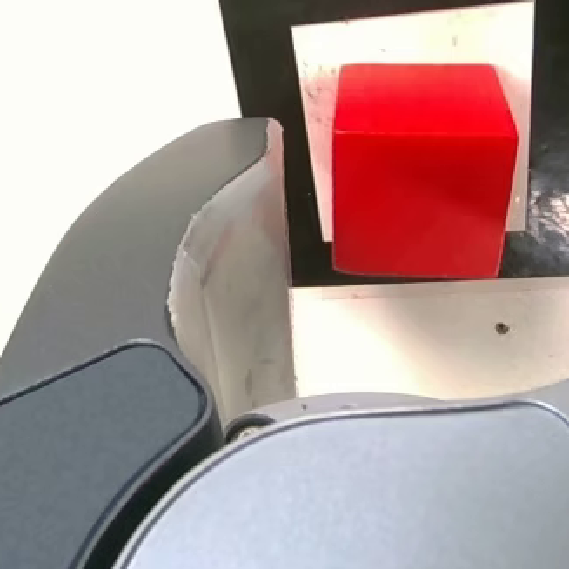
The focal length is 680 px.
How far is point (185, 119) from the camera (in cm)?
19.8
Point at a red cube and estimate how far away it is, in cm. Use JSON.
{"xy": [425, 131], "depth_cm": 14.5}
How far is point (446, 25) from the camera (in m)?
0.17
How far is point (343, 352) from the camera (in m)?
0.24
